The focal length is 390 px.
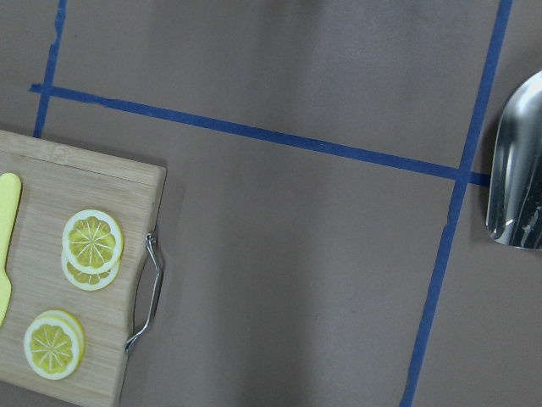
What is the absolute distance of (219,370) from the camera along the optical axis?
0.37 meters

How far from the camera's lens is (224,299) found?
1.206ft

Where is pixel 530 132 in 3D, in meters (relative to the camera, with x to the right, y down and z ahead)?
(0.199, -0.053, 0.300)

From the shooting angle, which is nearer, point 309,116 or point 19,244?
point 309,116

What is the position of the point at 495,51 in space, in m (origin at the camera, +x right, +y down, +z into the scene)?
(0.189, -0.128, 0.330)

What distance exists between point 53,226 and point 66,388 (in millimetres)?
156

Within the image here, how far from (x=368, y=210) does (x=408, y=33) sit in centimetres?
15.7

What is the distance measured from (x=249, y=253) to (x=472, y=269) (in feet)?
0.64

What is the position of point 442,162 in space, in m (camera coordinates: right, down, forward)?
(0.147, -0.034, 0.338)

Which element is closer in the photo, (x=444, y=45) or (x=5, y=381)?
(x=444, y=45)

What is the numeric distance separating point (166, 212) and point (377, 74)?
23.0 cm

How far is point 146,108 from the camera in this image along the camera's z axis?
1.225 feet

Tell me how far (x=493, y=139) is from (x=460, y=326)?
0.16m

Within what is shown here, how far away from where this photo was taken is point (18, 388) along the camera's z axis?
396 millimetres

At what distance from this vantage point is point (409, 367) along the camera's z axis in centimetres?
34.6

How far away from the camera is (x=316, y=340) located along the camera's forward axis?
35.7cm

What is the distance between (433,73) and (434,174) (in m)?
0.09

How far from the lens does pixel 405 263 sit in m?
0.34

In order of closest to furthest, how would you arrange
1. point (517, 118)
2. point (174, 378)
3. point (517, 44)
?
point (517, 118)
point (517, 44)
point (174, 378)

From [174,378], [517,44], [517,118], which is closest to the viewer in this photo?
[517,118]

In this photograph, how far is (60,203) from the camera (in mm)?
369

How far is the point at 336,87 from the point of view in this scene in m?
0.35

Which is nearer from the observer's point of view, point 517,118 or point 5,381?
point 517,118
